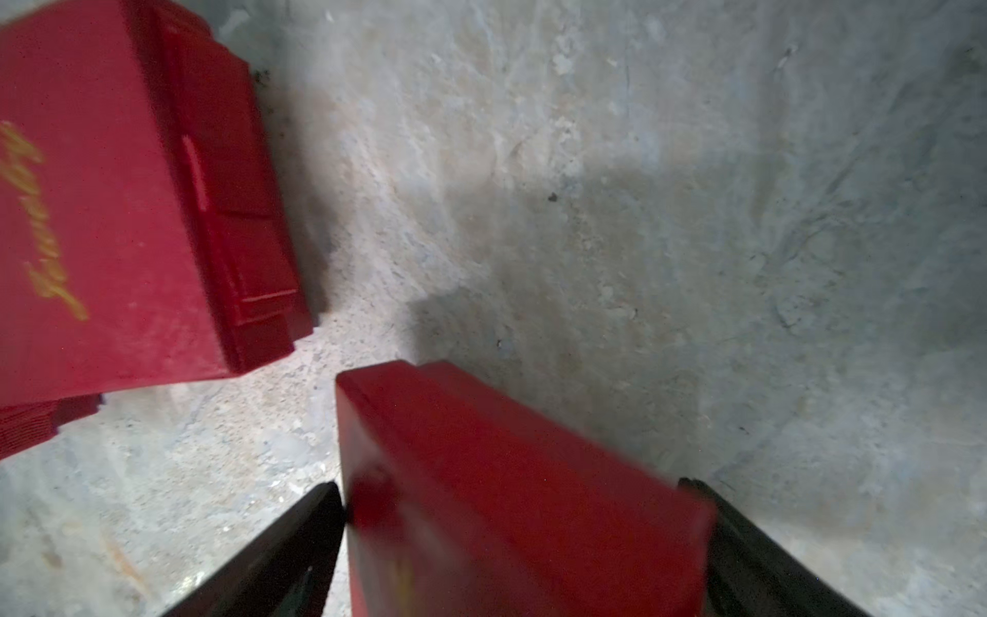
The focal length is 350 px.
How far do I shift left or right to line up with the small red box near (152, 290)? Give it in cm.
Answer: Left 8.5 cm.
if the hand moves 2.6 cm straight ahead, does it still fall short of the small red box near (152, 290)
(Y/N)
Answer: N.
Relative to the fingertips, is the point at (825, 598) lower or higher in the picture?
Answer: Lower.
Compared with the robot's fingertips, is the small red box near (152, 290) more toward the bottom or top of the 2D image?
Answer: Top.
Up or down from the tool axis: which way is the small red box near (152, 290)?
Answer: Up.
